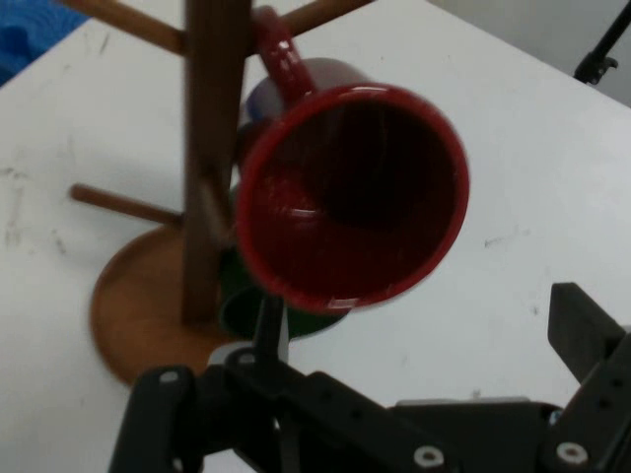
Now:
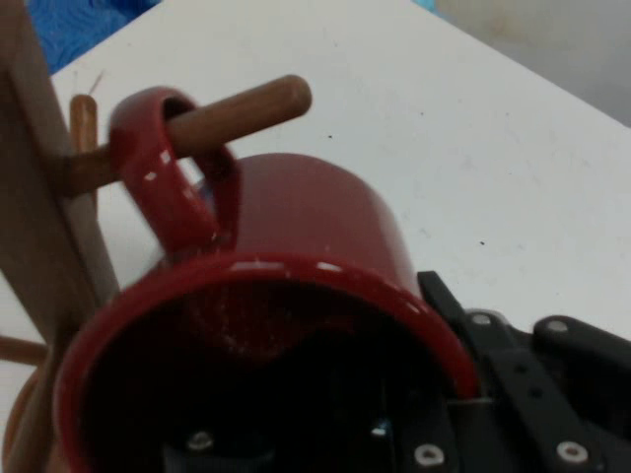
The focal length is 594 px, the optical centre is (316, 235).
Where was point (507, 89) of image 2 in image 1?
[448, 38]
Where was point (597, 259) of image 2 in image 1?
[529, 166]
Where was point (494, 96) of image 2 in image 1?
[438, 44]
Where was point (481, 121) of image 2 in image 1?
[431, 65]
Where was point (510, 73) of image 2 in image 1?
[449, 26]
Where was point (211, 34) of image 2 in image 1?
out of view
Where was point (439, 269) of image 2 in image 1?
hidden
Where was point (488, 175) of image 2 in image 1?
[440, 107]
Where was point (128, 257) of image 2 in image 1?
[163, 180]
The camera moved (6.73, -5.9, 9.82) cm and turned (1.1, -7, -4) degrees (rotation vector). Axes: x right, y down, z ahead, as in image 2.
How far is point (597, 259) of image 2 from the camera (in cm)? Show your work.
Match in image 1: (529, 166)
Lens distortion: small
Corrected for the turn = (529, 166) rotated by (-1.1, 7, 4) degrees = (619, 193)
Shift in y = 193 - 259 = -66 px
Pixels from centre = 193 - 235 = -42 px
Depth = (focal length * move down - pixels from centre * move ahead) / shift = (594 * (-5.9) - (-42) * 9.82) / (-66) = (-3504.6 - (-412.44)) / (-66) = -3092.16 / (-66) = 46.9 cm
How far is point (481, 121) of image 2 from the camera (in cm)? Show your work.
Match in image 1: (431, 65)
Lens distortion: small
Corrected for the turn = (431, 65) rotated by (-1.1, 7, 4) degrees = (519, 83)
Shift in x = 519 - 481 = 38 px
Pixels from centre = 519 - 316 = 203 px
Depth = (focal length * move right - pixels from centre * move ahead) / shift = (594 * 6.73 - 203 * 9.82) / 38 = (3997.62 - 1993.46) / 38 = 2004.16 / 38 = 52.7 cm
